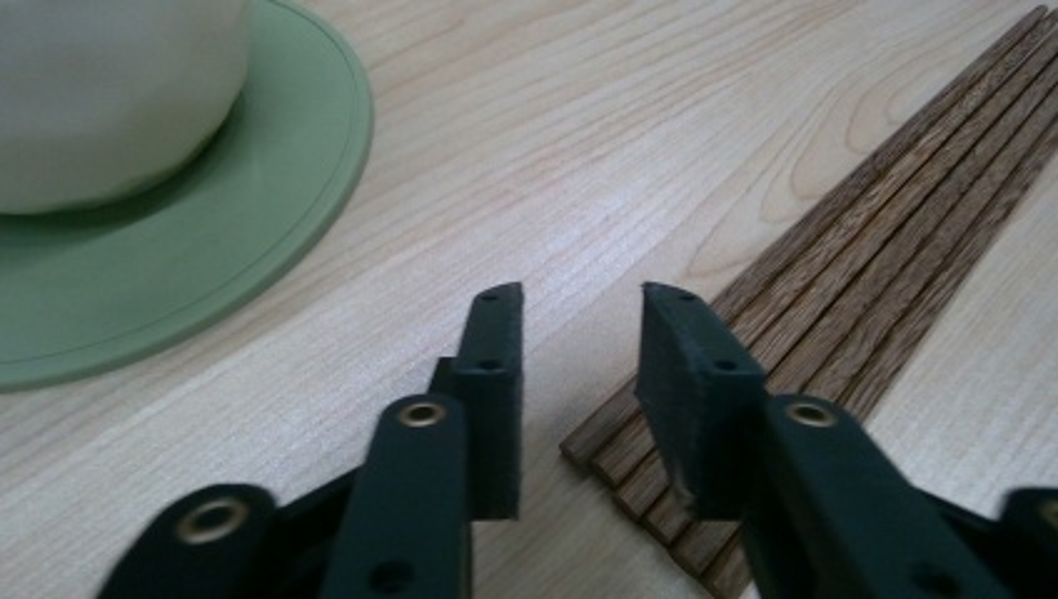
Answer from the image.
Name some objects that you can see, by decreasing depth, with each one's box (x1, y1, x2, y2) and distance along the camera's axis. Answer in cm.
1. green plate: [0, 0, 372, 392], 13.2 cm
2. white ceramic bowl: [0, 0, 250, 215], 10.7 cm

